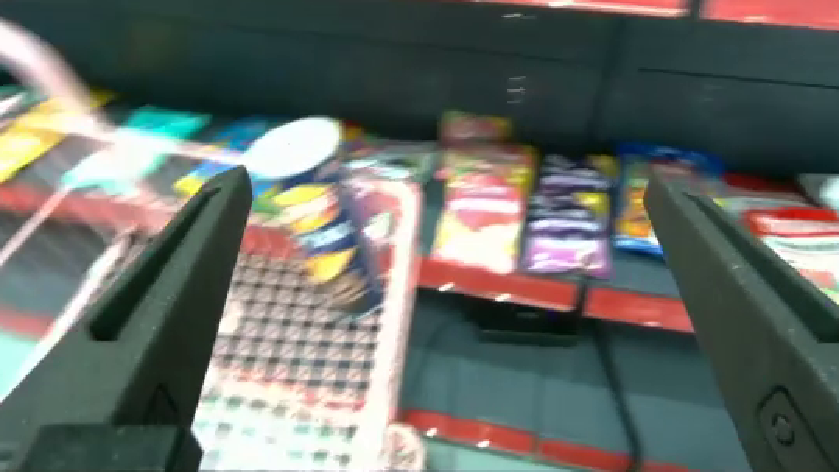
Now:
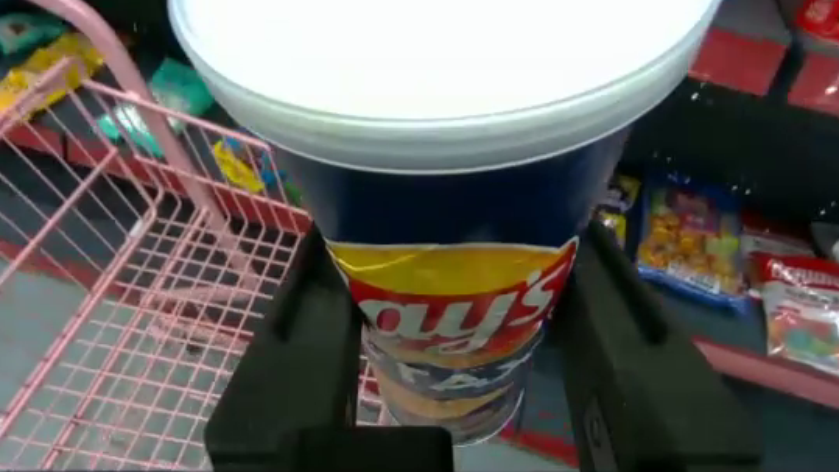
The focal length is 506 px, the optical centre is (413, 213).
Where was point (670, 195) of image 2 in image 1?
[646, 167]
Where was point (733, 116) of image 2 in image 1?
[695, 76]
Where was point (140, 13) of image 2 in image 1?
[115, 67]
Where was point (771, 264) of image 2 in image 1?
[762, 219]
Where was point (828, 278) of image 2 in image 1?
[825, 225]
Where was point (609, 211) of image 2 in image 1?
[585, 189]
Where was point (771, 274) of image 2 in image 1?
[763, 230]
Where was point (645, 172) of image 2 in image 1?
[619, 148]
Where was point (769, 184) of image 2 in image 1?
[750, 142]
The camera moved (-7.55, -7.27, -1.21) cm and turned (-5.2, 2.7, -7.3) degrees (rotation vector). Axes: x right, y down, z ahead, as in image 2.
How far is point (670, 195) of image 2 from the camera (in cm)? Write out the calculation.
In image 1: (646, 167)
Lens distortion: small
Corrected for the turn = (646, 167) rotated by (5.2, -2.7, 7.3) degrees = (627, 150)
Parallax in y = 150 - 195 = -45 px
Pixels from centre = 150 - 213 = -63 px
Depth = (focal length * move down - pixels from centre * move ahead) / parallax = (506 * (-7.27) - (-63) * (-1.21)) / (-45) = (-3678.62 - 76.23) / (-45) = -3754.85 / (-45) = 83.4 cm
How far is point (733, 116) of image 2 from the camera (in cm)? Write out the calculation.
In image 1: (695, 76)
Lens distortion: small
Corrected for the turn = (695, 76) rotated by (5.2, -2.7, 7.3) degrees = (689, 66)
Parallax in y = 66 - 116 = -50 px
Pixels from centre = 66 - 213 = -147 px
Depth = (focal length * move down - pixels from centre * move ahead) / parallax = (506 * (-7.27) - (-147) * (-1.21)) / (-50) = (-3678.62 - 177.87) / (-50) = -3856.49 / (-50) = 77.1 cm
